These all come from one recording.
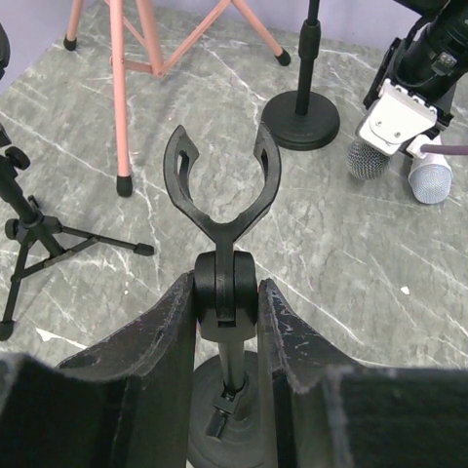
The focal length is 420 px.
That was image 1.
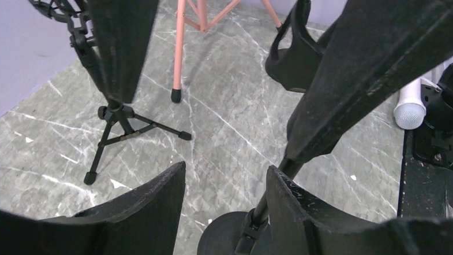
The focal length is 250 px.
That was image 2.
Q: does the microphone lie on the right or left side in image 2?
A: right
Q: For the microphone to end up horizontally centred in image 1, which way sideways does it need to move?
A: left
